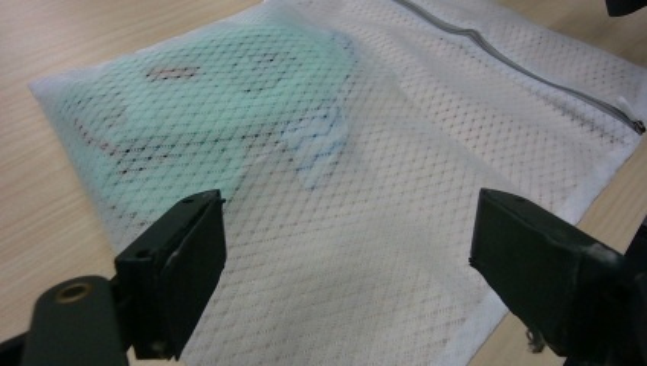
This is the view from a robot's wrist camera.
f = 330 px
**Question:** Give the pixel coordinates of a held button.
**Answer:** not visible

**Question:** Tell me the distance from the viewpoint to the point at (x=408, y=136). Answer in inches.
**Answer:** 8.6 inches

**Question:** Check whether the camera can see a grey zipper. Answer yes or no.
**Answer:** yes

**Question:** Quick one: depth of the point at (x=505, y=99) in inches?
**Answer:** 9.8 inches

